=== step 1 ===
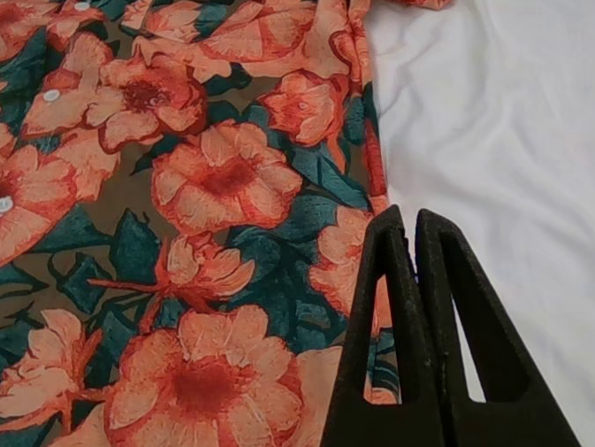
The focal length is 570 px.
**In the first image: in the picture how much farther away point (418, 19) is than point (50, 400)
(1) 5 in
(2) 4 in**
(1)

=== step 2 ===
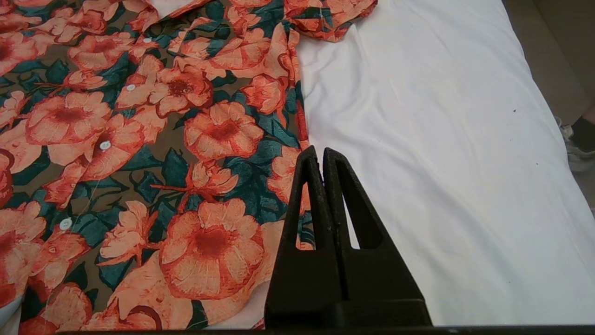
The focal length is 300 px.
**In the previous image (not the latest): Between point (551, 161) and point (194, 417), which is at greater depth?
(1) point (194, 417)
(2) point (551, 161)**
(2)

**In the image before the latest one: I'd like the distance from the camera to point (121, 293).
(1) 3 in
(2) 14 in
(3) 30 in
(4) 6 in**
(2)

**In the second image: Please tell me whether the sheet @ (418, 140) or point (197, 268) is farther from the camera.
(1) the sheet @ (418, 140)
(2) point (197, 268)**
(1)

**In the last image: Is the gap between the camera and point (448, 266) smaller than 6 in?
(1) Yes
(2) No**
(2)

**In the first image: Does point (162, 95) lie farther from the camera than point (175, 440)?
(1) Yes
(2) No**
(1)

